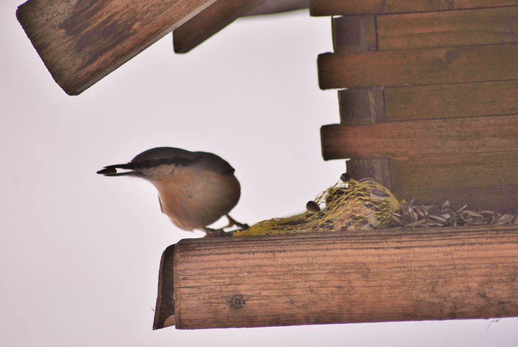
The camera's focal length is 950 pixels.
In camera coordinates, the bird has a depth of 70.7 centimeters.
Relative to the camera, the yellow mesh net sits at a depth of 63.1 centimeters.
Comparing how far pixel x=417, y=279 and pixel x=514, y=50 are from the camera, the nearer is pixel x=417, y=279.
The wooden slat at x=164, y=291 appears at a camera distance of 56.3 centimeters.
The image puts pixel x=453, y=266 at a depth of 55.1 centimeters.
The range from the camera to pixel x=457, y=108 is 65.6 centimeters.
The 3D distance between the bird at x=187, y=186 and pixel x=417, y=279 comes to 21.9 centimeters.
